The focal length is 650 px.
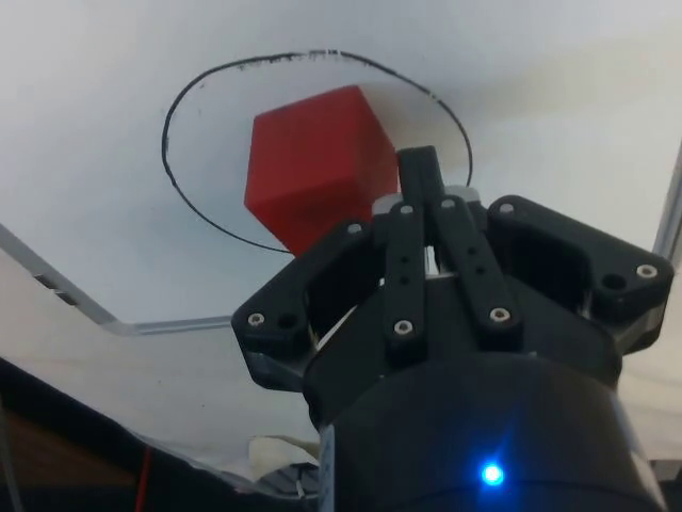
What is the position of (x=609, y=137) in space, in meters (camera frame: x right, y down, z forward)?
(0.124, -0.061, 0.304)

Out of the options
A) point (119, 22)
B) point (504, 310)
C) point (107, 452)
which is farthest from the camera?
point (107, 452)

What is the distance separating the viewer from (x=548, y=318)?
139mm

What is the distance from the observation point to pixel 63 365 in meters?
0.589

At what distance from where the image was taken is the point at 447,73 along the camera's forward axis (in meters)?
0.272

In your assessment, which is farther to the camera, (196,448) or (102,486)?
(102,486)

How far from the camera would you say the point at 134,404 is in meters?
0.680

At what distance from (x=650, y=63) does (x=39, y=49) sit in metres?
0.249

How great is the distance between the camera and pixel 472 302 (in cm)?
13.7

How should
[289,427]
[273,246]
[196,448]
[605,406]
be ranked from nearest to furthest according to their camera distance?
1. [605,406]
2. [273,246]
3. [289,427]
4. [196,448]

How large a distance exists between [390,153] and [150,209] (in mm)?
145

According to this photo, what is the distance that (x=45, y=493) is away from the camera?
1.101m

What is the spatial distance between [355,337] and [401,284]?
0.016m

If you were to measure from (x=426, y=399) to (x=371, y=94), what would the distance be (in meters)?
0.197

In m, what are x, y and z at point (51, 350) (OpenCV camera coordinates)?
(-0.250, 0.071, 0.560)

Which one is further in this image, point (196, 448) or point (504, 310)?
point (196, 448)

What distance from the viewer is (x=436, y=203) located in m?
0.184

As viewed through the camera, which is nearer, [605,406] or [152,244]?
[605,406]

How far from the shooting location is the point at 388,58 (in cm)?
26.6

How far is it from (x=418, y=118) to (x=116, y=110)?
137 millimetres

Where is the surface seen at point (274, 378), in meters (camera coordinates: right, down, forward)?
(-0.017, 0.028, 0.163)

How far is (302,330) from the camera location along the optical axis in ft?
0.504

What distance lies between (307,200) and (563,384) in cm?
14.9
